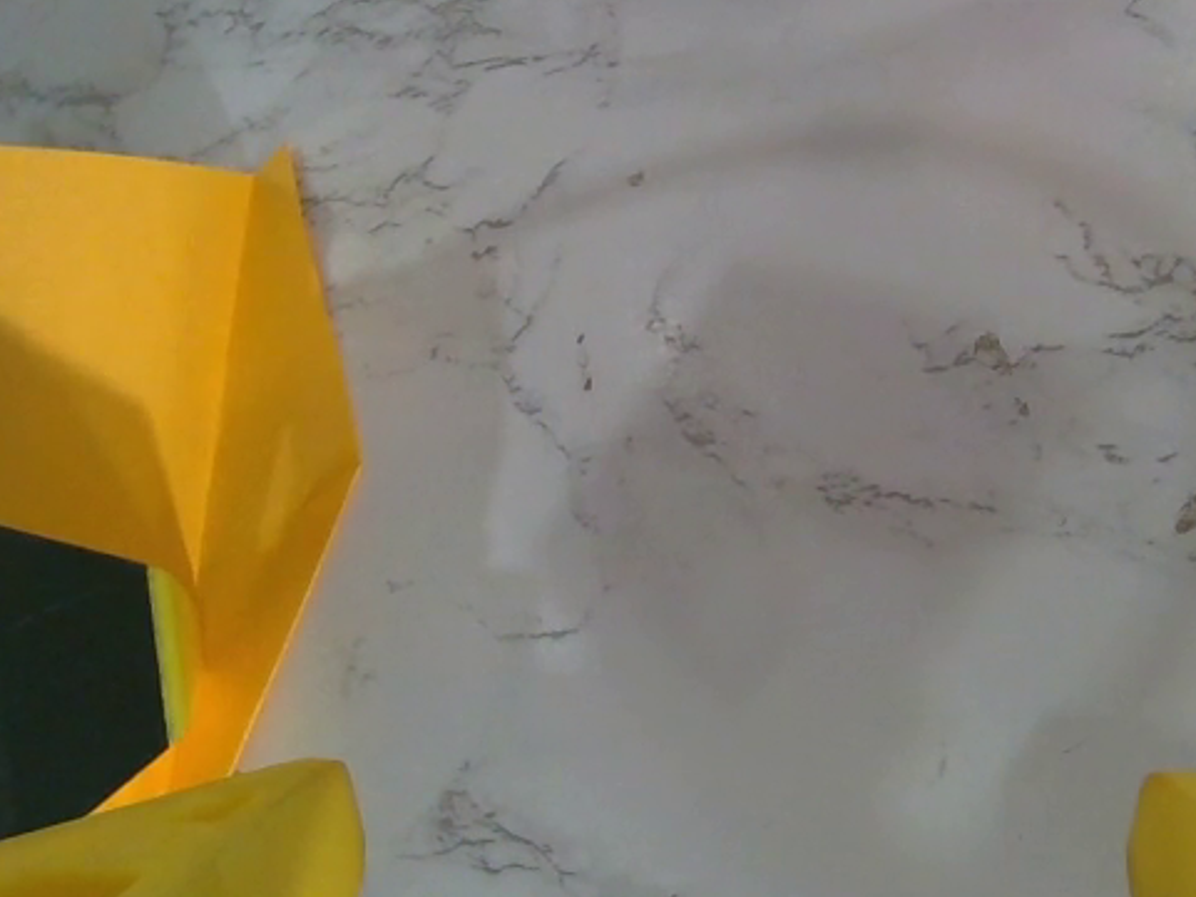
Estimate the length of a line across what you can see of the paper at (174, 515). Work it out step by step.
Actual size ~ 14.4 cm
Endpoints: (85, 154), (235, 756)
Size in the image = sqrt((235 - 85)**2 + (756 - 154)**2) = 620 px
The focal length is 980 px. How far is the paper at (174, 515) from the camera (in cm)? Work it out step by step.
Depth = focal length * actual size / size in the image = 980 * 14.4 / 620 = 22.8 cm
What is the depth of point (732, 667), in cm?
16.8
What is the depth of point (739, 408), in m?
0.180
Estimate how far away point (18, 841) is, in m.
0.074
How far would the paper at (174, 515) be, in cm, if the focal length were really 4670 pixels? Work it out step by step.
Depth = focal length * actual size / size in the image = 4670 * 14.4 / 620 = 108.5 cm
